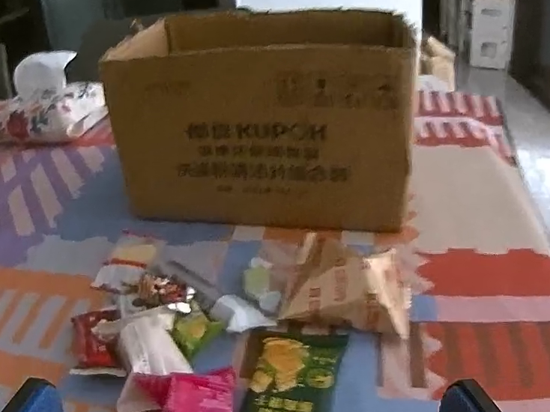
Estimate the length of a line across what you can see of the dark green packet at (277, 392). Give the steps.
Actual span: about 4.6 cm
Opposite edges: (247, 387), (331, 402)
Span in pixels = sqrt((331 - 247)^2 + (402 - 387)^2) = 85 px
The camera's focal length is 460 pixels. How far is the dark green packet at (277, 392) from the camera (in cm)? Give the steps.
Depth = focal length * actual span / span in pixels = 460 * 4.6 / 85 = 24.9 cm
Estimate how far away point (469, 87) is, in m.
2.75
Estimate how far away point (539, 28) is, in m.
2.56
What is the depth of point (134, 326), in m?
0.26
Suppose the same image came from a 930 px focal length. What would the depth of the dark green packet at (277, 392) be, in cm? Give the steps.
Depth = focal length * actual span / span in pixels = 930 * 4.6 / 85 = 50.3 cm
